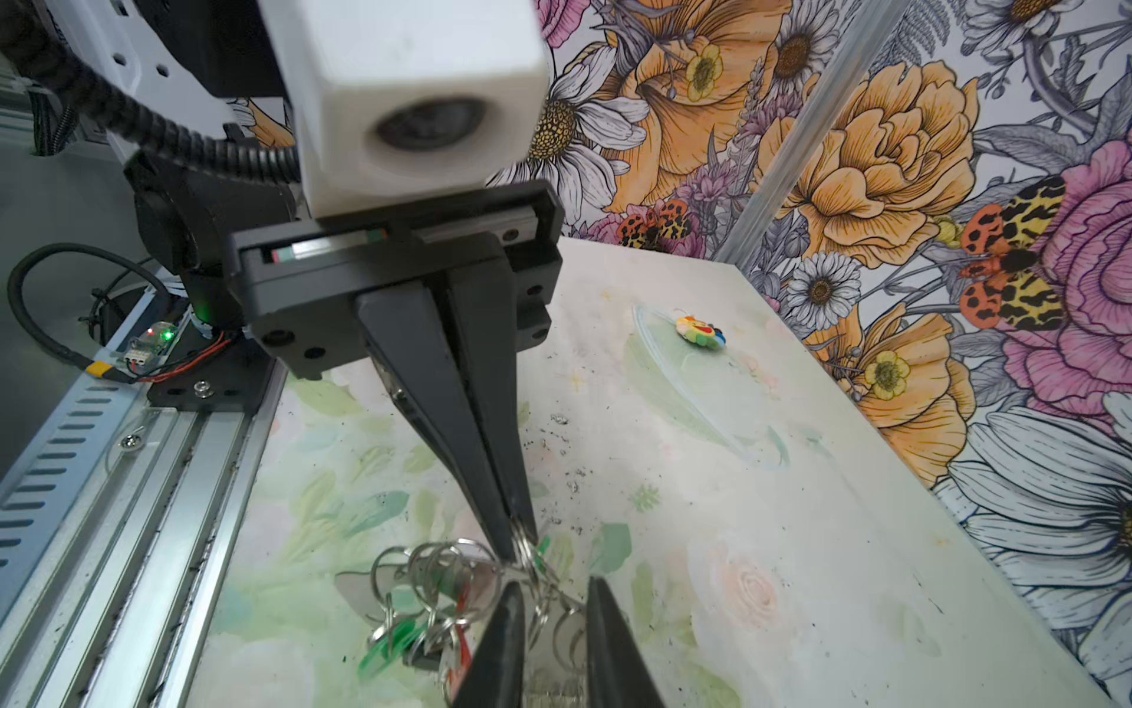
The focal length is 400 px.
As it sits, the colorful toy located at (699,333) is 0.021 m tall.
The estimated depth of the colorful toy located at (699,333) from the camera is 0.545 m.
